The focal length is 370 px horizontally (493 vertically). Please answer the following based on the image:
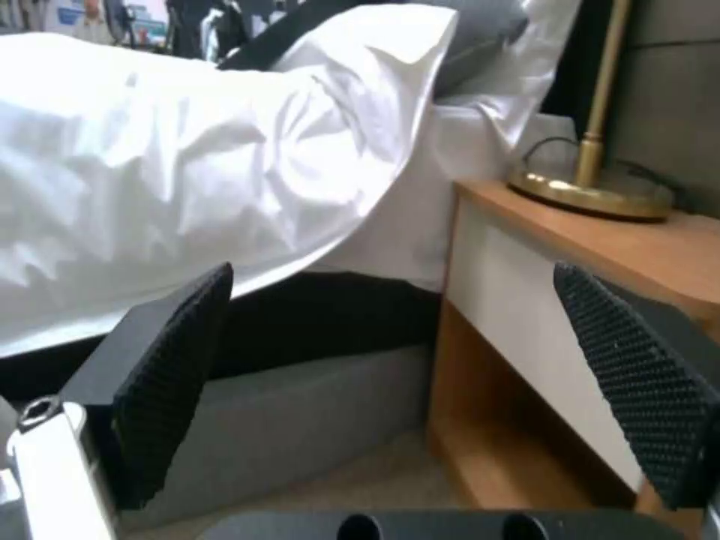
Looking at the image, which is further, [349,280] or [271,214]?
[349,280]

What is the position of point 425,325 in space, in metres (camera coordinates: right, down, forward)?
(0.134, 0.090, 0.766)

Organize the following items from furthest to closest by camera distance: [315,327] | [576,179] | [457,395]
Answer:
1. [457,395]
2. [315,327]
3. [576,179]

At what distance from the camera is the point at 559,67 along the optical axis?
2.385 ft

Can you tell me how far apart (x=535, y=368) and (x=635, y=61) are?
1.620 feet

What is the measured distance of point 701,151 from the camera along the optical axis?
589 millimetres

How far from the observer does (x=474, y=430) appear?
0.802 metres

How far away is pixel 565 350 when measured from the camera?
18.31 inches

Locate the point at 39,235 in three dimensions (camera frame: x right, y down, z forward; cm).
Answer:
(-37.0, -2.8, 41.2)

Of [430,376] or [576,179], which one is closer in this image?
[576,179]

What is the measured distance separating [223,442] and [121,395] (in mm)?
610

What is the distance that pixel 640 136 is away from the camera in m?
0.670

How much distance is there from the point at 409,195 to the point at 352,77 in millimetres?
173

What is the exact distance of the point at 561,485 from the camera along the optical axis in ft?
2.333

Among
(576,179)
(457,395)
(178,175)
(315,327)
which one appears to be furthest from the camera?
(457,395)

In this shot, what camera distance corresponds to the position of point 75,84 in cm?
43.1

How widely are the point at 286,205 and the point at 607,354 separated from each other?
0.444 m

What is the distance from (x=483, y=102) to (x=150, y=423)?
656 mm

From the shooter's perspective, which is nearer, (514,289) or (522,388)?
(514,289)

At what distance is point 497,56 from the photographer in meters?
0.618

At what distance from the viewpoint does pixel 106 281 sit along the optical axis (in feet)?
1.444

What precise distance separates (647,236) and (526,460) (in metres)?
0.442

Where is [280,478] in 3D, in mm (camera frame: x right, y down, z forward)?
(-153, 297, 683)
